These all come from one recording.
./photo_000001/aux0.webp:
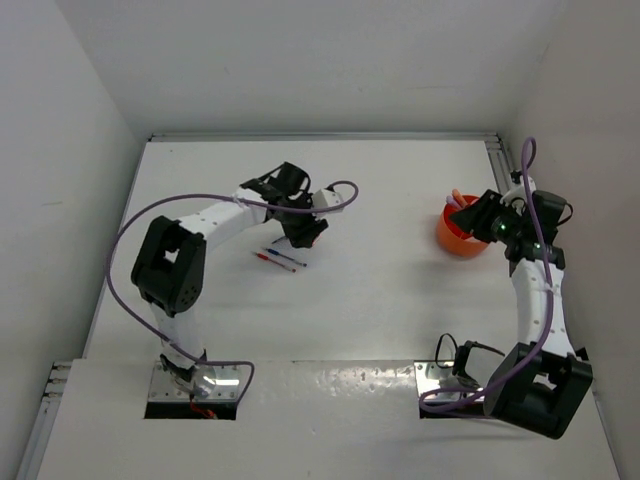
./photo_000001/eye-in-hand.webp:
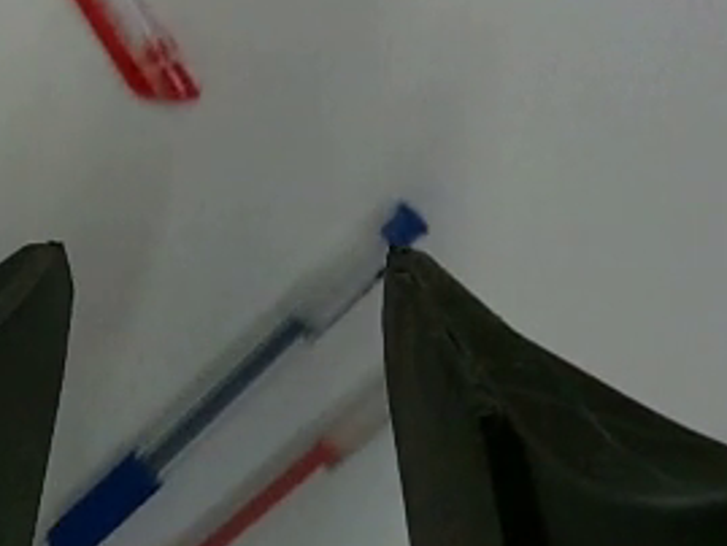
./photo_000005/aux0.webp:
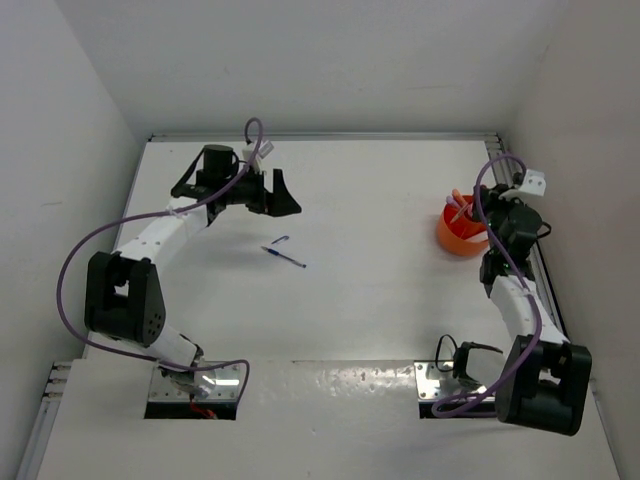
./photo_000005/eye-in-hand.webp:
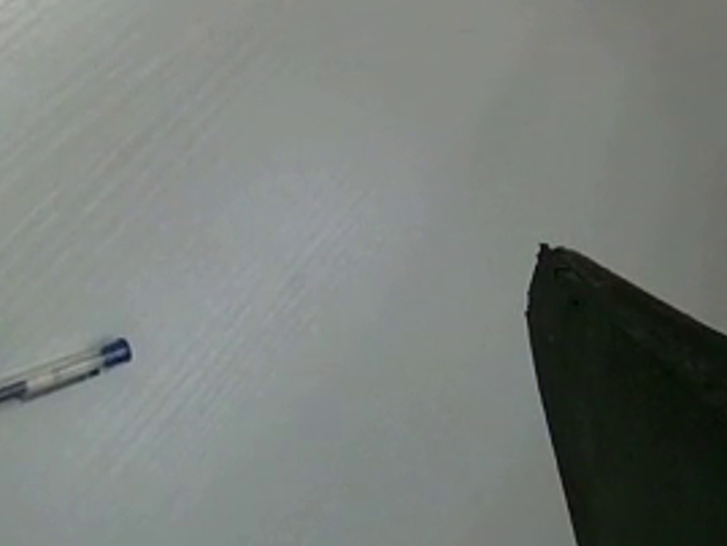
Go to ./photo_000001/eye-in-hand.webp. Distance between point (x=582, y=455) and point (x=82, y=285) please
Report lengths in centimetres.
About 16.5 cm
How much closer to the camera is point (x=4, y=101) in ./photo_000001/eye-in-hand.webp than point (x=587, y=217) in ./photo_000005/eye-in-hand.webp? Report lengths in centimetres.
26.2 cm
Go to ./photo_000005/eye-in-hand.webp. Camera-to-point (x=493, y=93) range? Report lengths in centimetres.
About 43.5 cm
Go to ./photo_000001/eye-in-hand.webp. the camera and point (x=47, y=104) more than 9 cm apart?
Yes
